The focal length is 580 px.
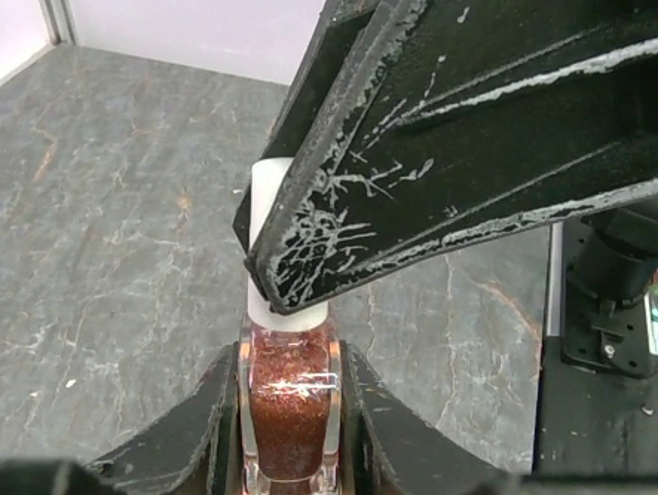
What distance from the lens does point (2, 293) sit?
1.643 ft

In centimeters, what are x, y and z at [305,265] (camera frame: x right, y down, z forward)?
(-0.4, 0.3, 10.0)

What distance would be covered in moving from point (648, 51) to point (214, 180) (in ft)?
1.879

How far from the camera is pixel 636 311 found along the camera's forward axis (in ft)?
1.702

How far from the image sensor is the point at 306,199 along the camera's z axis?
0.094 metres

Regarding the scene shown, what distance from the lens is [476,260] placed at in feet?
1.860

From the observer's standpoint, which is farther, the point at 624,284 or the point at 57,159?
the point at 57,159

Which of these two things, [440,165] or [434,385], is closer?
[440,165]

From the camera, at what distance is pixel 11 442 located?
0.401 metres

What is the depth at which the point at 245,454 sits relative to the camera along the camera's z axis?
113 millimetres

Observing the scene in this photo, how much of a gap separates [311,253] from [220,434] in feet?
0.109

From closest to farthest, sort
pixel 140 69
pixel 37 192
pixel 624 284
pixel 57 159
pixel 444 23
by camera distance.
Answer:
pixel 444 23, pixel 624 284, pixel 37 192, pixel 57 159, pixel 140 69

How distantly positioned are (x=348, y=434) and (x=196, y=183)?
1.792ft

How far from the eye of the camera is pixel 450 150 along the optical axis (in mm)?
98

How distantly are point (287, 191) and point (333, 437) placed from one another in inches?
1.95

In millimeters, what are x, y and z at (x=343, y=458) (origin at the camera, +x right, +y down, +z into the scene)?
(3, 45, 121)

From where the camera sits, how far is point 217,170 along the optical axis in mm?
648

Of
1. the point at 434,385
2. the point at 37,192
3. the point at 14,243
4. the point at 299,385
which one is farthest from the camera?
the point at 37,192

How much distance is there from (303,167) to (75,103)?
73.2 cm

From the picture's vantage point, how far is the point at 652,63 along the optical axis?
99mm

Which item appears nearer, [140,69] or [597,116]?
[597,116]

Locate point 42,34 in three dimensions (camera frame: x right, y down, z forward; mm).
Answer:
(-426, -315, 860)

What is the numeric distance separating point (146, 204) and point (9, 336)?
0.632 ft
